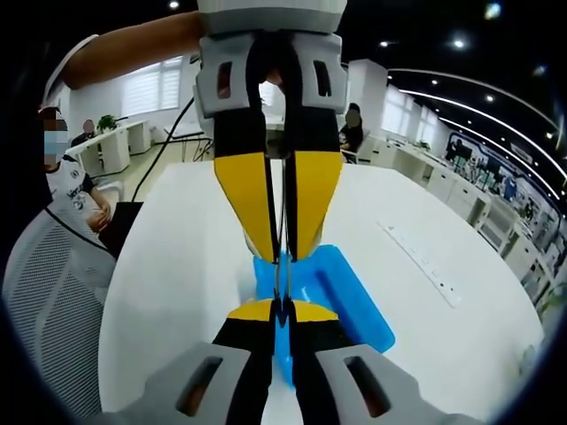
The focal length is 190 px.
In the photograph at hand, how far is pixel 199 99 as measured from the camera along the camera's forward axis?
6.9 centimetres

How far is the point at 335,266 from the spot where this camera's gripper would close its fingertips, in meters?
0.147

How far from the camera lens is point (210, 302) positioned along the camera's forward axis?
21.3 cm

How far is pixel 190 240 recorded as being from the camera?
30.1 centimetres

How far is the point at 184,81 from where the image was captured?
286.5 centimetres

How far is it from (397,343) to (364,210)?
364 mm

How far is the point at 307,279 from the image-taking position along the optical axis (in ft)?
0.879

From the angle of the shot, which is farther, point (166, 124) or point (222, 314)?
point (166, 124)

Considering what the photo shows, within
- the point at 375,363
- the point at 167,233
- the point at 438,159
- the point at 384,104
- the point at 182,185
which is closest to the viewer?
the point at 375,363

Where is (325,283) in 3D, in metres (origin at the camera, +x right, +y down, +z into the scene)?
(0.060, 0.102, 0.263)

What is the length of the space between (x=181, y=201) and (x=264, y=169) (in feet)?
1.339

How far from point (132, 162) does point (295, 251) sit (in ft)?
13.005

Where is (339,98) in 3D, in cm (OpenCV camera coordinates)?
(2.6, -5.6, 7.5)

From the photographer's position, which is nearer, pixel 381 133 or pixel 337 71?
pixel 337 71

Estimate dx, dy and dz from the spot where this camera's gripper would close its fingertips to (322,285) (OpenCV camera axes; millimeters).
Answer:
(50, 42, 135)

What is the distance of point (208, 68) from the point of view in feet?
0.221

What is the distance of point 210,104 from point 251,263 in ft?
0.819

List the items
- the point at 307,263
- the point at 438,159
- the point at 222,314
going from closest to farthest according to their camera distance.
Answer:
the point at 222,314 → the point at 307,263 → the point at 438,159

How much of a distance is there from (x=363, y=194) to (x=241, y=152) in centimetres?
57.1

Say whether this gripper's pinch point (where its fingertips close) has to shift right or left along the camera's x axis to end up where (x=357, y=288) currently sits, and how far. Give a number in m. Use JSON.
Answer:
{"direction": "right", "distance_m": 0.085}

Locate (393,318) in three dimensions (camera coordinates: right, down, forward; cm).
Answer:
(16.2, 15.4, 21.6)

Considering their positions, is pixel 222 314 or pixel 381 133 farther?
pixel 381 133

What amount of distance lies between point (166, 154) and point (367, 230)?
3790mm

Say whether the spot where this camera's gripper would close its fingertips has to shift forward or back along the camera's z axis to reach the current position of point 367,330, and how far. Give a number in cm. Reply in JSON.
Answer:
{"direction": "forward", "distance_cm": 5.6}

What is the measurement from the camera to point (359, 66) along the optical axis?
2918 millimetres

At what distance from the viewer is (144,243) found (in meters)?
0.269

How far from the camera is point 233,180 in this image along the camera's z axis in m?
0.070
